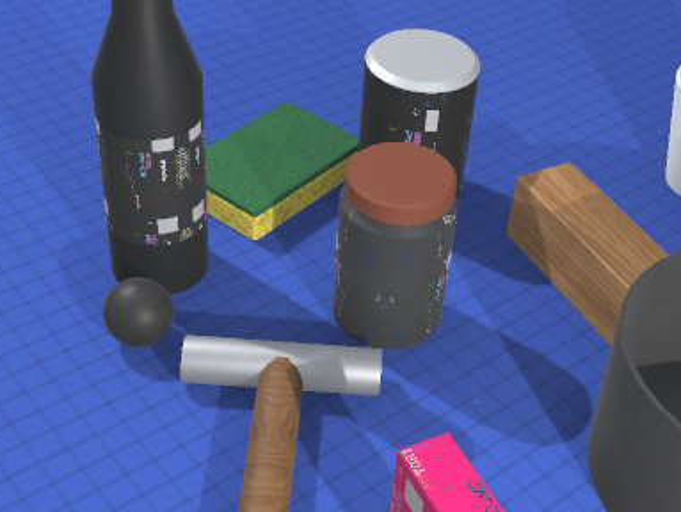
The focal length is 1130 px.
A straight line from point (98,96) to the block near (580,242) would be 0.29 meters long.
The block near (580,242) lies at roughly 0.68 meters from the camera.
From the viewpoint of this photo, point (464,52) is 0.72 meters away.
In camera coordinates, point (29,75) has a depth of 0.87 meters.
